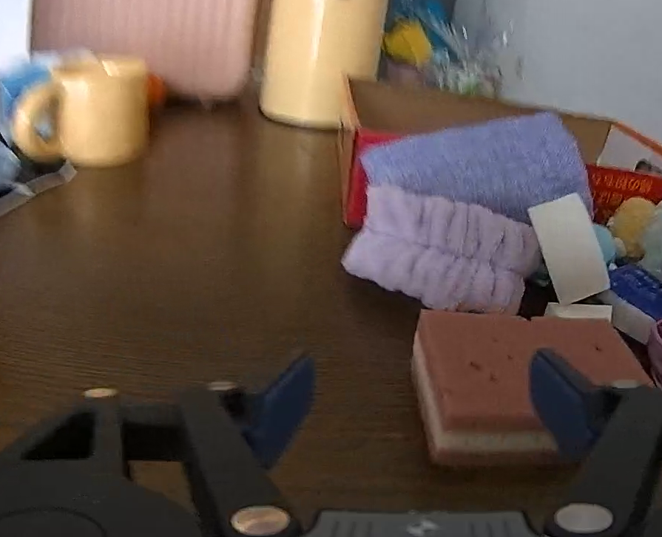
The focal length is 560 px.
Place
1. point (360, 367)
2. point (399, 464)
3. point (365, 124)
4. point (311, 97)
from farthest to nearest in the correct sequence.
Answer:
point (311, 97) > point (365, 124) > point (360, 367) > point (399, 464)

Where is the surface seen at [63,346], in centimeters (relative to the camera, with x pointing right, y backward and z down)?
(-13.2, -24.7, 4.0)

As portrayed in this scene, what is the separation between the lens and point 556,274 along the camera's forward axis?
278 mm

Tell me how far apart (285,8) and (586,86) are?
4.079ft

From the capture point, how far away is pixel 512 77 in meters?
2.068

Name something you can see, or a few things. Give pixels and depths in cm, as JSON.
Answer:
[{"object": "table", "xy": [169, 261], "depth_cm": 33.1}]

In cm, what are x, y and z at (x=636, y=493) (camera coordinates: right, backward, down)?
(3.8, -6.0, 3.0)

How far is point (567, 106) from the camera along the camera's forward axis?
161.3 centimetres

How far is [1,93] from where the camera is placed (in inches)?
18.28

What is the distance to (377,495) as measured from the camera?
7.74 inches

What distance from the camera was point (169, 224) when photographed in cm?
37.7

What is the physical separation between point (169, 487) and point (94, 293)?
0.146m

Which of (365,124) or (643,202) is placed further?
(365,124)

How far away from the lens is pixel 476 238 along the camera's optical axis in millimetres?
290

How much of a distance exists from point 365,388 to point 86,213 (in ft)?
0.816

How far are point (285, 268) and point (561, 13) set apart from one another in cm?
176.3

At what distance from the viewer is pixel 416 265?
0.293 meters

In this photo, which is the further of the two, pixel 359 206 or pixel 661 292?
pixel 359 206
